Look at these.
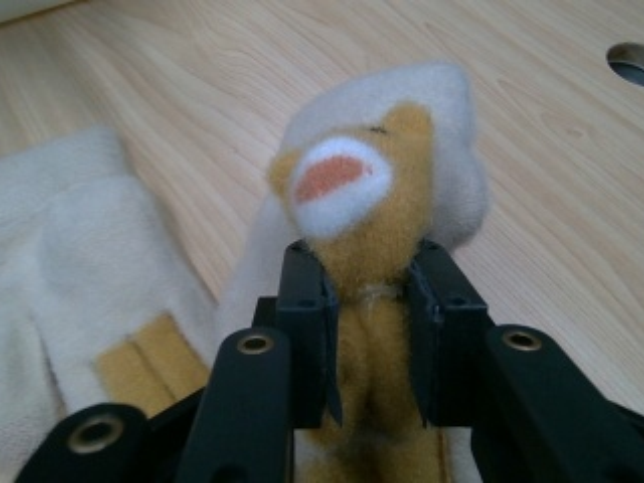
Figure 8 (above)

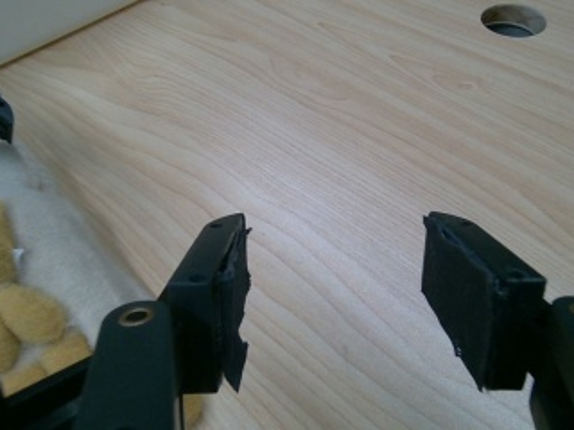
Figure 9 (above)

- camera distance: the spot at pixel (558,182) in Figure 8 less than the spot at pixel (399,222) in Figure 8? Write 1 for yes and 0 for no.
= 0
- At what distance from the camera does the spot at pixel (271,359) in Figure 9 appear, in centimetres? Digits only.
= 17.7
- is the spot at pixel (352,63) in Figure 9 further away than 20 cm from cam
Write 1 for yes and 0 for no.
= 1
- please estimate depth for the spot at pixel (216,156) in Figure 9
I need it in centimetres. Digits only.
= 25.4
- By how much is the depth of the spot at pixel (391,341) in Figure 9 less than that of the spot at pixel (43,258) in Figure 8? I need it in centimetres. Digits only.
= 3.2
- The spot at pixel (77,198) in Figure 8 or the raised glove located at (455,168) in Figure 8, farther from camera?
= spot at pixel (77,198) in Figure 8
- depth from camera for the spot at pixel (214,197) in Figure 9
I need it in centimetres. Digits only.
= 23.4
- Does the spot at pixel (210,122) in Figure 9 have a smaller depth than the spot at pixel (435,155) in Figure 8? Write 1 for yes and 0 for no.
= 0
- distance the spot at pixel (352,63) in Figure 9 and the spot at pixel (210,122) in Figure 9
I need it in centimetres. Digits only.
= 11.8
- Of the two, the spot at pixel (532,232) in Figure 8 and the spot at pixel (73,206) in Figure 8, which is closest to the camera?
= spot at pixel (73,206) in Figure 8
